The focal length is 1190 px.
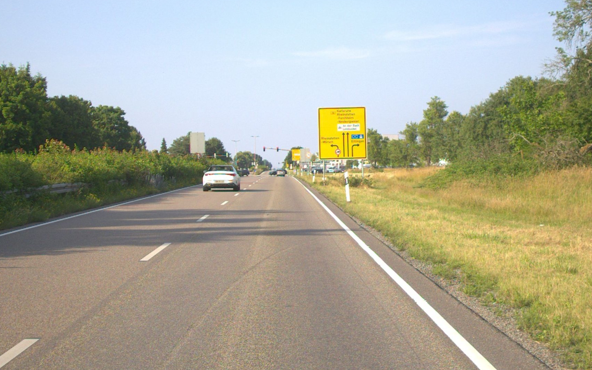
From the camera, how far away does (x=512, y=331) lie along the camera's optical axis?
11.1 metres

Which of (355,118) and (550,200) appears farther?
(355,118)

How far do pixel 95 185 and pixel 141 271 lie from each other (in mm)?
24751

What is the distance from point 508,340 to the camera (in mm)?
10255

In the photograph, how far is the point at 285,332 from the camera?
34.7ft

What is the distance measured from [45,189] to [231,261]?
1602 cm

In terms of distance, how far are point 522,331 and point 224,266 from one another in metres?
6.66

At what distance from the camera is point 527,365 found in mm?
9058

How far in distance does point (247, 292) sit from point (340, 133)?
6037 centimetres

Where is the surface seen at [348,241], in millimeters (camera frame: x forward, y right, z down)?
(22430, 1002, 1068)

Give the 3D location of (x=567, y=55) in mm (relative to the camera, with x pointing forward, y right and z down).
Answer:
(62177, 14236, -6714)

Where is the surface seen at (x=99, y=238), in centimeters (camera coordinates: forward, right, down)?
(2285, -379, 103)

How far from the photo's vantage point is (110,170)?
43971 mm

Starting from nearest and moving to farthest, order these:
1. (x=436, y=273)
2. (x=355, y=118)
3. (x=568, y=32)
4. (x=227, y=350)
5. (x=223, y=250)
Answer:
(x=227, y=350), (x=436, y=273), (x=223, y=250), (x=568, y=32), (x=355, y=118)

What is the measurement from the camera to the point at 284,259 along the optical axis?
18426 mm

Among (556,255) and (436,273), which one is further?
(556,255)

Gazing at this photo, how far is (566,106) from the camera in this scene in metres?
66.4

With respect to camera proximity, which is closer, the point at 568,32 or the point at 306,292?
the point at 306,292

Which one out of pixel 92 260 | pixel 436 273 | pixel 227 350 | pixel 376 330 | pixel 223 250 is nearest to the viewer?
pixel 227 350

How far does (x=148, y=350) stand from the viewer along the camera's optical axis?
31.4ft

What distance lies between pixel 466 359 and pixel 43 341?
11.5ft

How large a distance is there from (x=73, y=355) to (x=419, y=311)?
4.11 metres

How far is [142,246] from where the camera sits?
20.8 m
